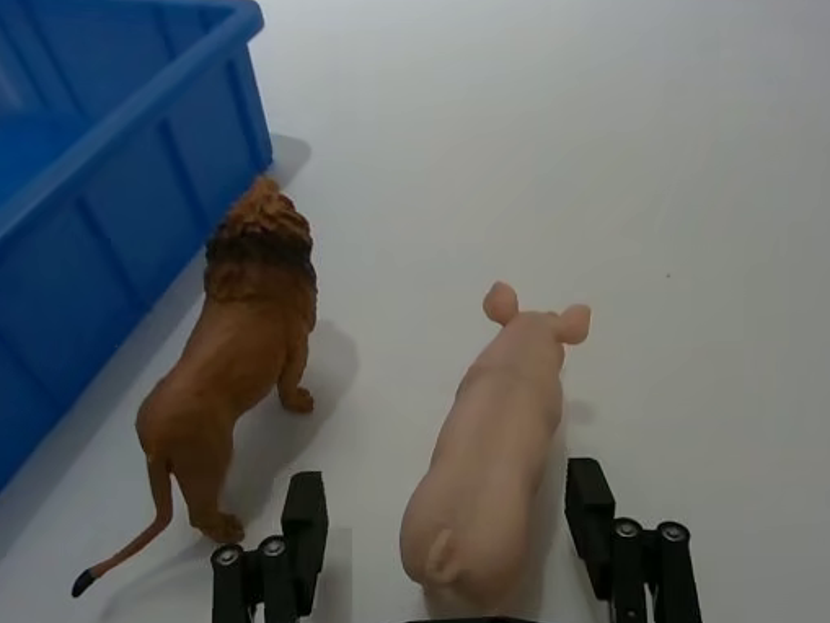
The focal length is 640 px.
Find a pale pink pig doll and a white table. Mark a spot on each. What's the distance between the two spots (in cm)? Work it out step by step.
Pale pink pig doll: pixel (504, 419), depth ≈ 16.5 cm
White table: pixel (759, 175), depth ≈ 28.9 cm
Offset in the image plane ≈ 15.9 cm
Depth offset = 28.9 − 16.5 = 12.4 cm
Total distance = √(offset in the image plane² + depth offset²) = √(15.9² + 12.4²) = 20.2 cm
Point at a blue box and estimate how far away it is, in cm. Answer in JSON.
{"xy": [54, 206], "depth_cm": 19.0}
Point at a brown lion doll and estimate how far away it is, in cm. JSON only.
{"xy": [243, 354], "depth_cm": 17.4}
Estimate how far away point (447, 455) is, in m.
0.16
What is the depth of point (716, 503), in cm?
19.1
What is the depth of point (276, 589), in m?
0.14
